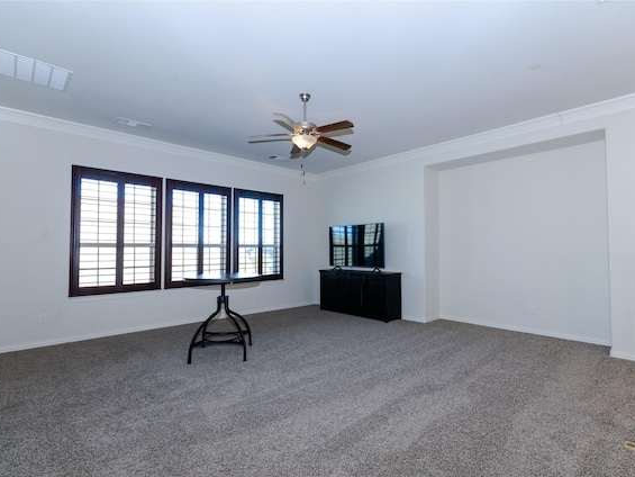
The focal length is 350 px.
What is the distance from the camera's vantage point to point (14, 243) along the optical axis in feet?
13.8

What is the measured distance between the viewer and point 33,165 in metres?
4.36

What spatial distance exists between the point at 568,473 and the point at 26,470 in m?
2.93

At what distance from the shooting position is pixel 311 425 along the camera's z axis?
2380 millimetres

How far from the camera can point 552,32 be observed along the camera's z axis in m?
2.59

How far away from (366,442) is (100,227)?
443cm

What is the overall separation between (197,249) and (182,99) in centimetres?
258

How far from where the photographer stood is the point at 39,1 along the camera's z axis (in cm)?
235

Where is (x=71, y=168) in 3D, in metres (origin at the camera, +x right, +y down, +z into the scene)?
(-3.21, -0.92, 4.62)

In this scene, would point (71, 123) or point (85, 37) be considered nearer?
point (85, 37)

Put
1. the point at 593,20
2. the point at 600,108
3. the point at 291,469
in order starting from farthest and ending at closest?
the point at 600,108 > the point at 593,20 > the point at 291,469

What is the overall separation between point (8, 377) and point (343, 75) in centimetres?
420

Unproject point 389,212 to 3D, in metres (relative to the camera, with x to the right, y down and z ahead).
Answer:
(1.26, -0.46, 6.09)

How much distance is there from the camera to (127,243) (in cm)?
502

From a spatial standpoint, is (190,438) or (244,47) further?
(244,47)

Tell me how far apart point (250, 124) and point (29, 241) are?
303 cm

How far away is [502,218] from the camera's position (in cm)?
515

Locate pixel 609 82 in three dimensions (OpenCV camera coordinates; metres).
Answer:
(2.87, -1.53, 3.36)

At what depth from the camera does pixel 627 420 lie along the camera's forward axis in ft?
7.74

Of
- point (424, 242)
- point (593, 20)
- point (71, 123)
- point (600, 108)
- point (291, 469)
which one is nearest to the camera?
point (291, 469)

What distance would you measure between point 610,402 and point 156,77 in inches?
186

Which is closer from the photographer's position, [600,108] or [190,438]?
[190,438]

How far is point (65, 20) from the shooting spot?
2.54 meters
